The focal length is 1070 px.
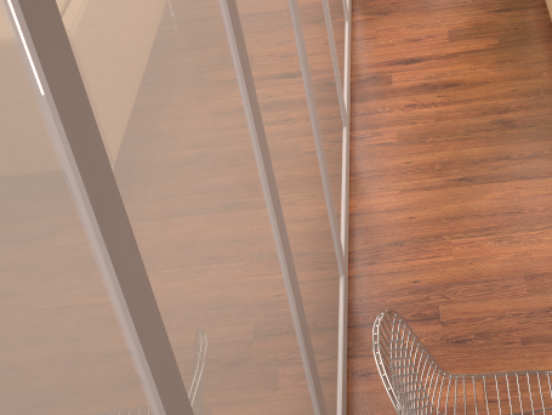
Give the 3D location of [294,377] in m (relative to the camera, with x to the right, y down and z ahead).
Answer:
(0.04, 0.40, 2.52)

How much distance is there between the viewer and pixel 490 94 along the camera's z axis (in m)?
4.94

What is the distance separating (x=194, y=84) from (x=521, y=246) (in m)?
2.47

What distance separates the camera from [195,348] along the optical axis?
1618 mm

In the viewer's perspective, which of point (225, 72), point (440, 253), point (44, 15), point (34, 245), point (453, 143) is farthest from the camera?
point (453, 143)

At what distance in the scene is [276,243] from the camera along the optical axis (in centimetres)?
248

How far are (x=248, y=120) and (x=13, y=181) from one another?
1300 millimetres

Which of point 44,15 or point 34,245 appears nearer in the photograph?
point 34,245

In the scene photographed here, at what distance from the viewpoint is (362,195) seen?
4.47 metres

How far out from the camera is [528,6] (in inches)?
220

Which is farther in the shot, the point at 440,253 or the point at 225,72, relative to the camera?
the point at 440,253

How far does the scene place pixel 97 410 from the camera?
1.16 metres

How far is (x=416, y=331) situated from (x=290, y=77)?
1152mm

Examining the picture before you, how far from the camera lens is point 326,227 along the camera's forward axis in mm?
3561

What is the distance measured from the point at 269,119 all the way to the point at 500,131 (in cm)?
232

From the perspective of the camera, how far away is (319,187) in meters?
3.48

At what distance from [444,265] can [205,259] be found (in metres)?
2.38

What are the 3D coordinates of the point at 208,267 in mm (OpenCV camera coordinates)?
(-110, 99, 1761)

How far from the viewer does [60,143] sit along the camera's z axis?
3.76ft

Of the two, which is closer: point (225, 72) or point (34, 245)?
point (34, 245)

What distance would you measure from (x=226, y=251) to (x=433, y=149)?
2.86 m

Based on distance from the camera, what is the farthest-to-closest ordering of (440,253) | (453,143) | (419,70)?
(419,70) > (453,143) > (440,253)

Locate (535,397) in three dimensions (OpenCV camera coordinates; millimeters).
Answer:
(839, 614, 3393)
